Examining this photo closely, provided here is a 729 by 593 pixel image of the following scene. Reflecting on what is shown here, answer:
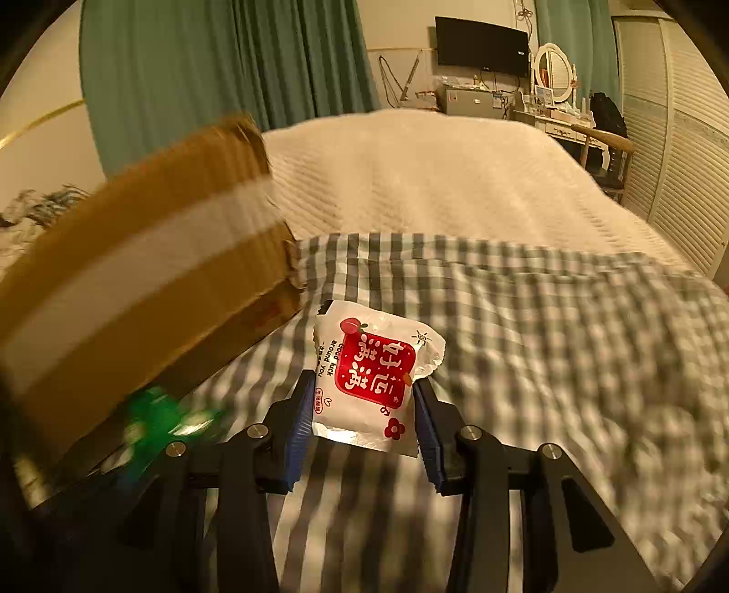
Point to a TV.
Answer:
(481, 46)

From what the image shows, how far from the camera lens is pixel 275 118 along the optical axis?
74.77 inches

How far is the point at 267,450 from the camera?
0.228ft

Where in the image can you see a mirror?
(554, 78)

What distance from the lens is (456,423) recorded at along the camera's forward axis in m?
0.080

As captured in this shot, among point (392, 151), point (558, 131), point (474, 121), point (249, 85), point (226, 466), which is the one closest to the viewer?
point (226, 466)

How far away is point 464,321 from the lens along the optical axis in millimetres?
179

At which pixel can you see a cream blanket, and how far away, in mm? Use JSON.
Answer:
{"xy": [433, 183], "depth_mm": 298}

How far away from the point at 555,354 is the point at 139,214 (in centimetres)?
25.1

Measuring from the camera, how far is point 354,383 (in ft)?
0.369

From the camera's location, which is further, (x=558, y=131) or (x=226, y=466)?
(x=558, y=131)

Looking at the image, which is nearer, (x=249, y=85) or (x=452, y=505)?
(x=452, y=505)

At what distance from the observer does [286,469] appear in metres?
0.064

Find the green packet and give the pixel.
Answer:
[160, 420]

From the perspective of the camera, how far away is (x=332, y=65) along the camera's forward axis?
5.155 feet

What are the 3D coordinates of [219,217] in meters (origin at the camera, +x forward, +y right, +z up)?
(0.128, -0.075, 0.046)

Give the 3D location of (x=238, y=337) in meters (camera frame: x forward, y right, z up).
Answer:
(0.177, -0.085, -0.021)

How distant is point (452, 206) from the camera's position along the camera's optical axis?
0.888ft

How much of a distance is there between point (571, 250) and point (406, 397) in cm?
20.7

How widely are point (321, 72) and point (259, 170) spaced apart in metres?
2.335

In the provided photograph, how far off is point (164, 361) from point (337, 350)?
0.350ft

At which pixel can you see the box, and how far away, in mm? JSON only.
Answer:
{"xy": [146, 283], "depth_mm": 109}

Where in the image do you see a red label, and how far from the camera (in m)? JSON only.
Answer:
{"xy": [369, 379], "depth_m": 0.112}
